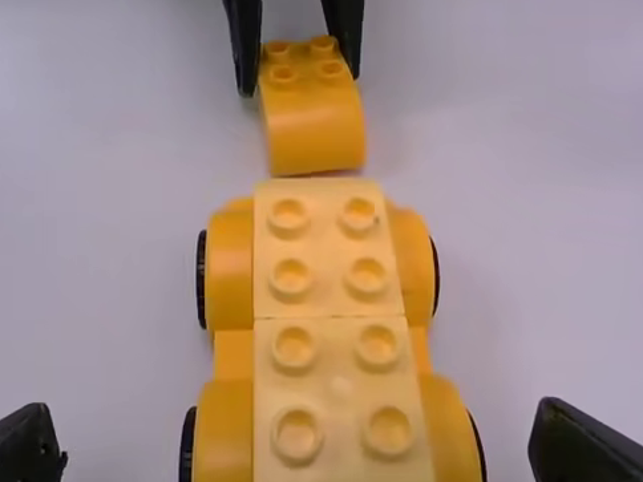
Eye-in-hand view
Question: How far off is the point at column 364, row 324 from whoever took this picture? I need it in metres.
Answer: 0.106 m.

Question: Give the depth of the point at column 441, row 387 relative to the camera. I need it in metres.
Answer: 0.109 m.

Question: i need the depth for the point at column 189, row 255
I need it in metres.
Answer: 0.159 m.

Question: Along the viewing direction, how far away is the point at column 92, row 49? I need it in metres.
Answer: 0.214 m.

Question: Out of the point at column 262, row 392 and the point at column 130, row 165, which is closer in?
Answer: The point at column 262, row 392.

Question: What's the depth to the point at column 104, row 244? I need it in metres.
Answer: 0.159 m.

